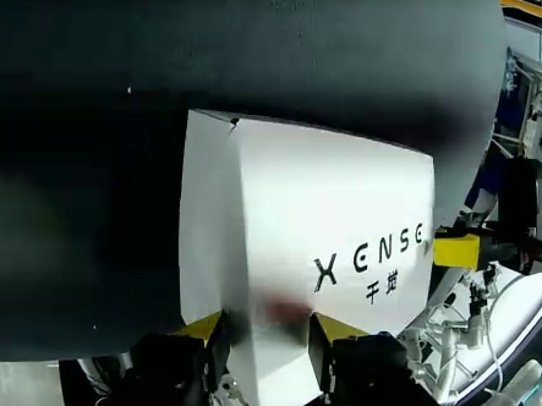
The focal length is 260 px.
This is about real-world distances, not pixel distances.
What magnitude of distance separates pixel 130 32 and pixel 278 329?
0.455ft

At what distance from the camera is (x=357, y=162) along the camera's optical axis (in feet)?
0.389

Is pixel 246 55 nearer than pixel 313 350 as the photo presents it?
No

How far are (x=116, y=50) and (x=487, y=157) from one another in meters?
4.548

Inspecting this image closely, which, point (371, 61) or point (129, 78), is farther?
point (371, 61)

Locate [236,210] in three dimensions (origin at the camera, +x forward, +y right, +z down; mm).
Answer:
(88, -12, 3)

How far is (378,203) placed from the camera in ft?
0.431

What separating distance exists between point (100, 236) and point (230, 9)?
5.12 inches

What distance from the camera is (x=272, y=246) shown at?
0.297 ft

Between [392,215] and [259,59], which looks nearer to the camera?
[259,59]

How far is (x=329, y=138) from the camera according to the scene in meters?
0.107

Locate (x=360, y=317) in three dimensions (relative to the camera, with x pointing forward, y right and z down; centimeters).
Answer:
(12.9, 5.0, 6.4)

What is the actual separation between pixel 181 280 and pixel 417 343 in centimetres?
195.6

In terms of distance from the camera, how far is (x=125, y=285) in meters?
0.132

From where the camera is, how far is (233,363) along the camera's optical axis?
0.331 ft

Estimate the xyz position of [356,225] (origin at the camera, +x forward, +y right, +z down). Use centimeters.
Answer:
(11.9, 4.1, 1.0)

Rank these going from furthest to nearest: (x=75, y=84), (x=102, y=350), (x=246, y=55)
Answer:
1. (x=102, y=350)
2. (x=246, y=55)
3. (x=75, y=84)

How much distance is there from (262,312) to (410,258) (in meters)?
0.128

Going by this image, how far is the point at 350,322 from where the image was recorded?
0.405 feet

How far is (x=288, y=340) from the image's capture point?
97mm

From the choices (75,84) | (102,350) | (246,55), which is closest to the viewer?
(75,84)

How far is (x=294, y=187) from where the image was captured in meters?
0.096

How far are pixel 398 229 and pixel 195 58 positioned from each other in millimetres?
148
